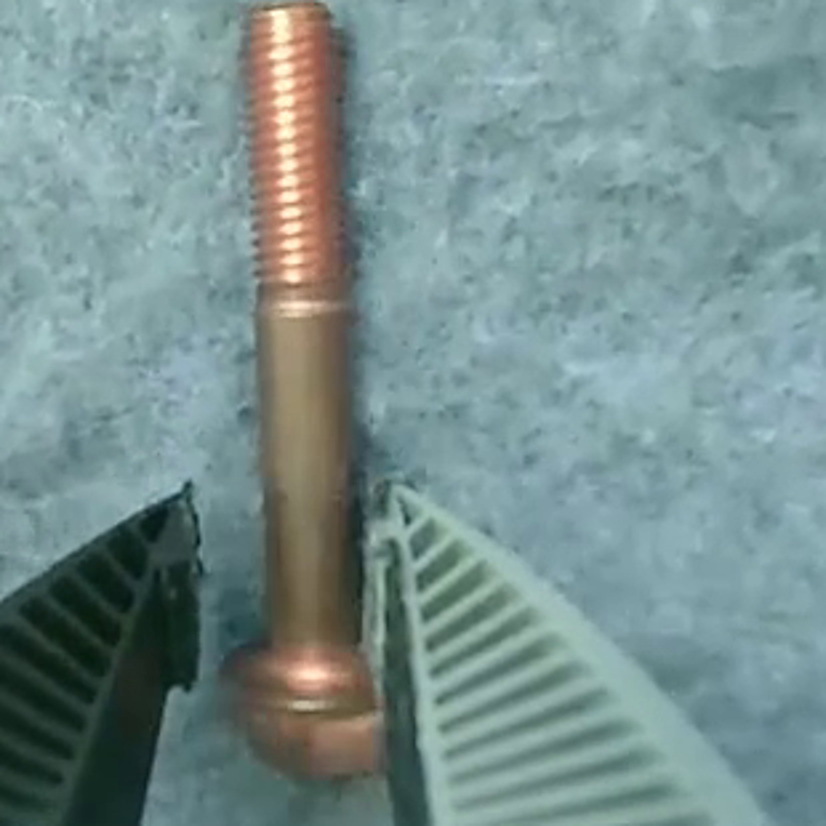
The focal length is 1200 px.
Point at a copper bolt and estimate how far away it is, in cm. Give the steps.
Pixel: (305, 382)
Edge pixels: (269, 3), (310, 777)
Size in pixels = √((310 − 269)² + (777 − 3)²) = 775 px
Actual size ≈ 7.7 cm
Depth = focal length × actual size ÷ size in pixels = 1200 × 7.7 ÷ 775 = 11.9 cm
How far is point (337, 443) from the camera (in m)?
0.120
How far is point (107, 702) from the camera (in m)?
0.097
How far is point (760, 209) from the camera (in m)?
0.123
